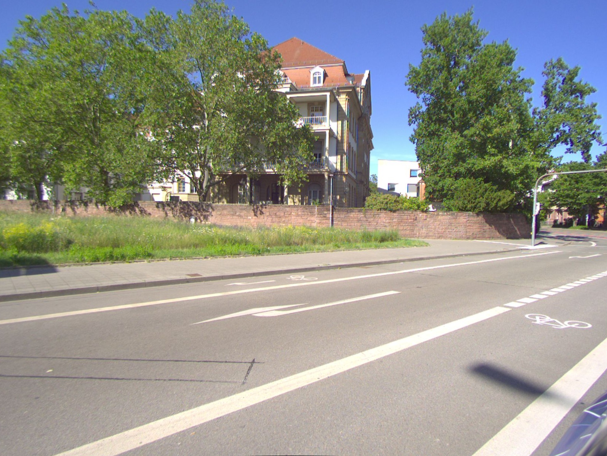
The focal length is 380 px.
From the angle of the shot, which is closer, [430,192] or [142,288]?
[142,288]

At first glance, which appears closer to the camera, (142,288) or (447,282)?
(142,288)

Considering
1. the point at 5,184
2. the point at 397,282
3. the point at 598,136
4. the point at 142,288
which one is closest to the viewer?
the point at 142,288

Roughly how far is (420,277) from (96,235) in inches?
406

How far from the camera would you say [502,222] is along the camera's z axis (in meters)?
34.2

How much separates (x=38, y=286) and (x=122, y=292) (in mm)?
1596

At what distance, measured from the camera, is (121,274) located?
9.07m

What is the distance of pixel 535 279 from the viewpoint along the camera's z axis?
10.7 m

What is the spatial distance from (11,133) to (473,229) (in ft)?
127

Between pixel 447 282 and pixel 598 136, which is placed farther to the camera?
pixel 598 136

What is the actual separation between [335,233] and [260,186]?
2557cm

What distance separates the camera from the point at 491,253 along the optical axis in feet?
65.3

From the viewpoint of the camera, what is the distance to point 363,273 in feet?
37.7

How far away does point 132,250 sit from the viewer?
1144 cm

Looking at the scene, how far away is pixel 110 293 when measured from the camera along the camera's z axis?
768cm

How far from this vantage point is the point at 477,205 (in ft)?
107

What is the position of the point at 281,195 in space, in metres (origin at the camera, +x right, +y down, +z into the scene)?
(-2.96, -4.29, 51.04)

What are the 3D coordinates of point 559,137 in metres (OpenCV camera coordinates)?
(21.65, -7.38, 32.38)

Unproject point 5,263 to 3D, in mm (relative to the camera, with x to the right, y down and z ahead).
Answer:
(-7472, 853, 9273)

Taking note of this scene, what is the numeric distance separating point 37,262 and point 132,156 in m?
19.2

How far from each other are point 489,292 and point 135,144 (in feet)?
85.5

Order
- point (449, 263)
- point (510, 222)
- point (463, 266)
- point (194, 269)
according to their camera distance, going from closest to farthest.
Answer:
1. point (194, 269)
2. point (463, 266)
3. point (449, 263)
4. point (510, 222)

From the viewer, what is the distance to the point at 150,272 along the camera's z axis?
9.51 meters
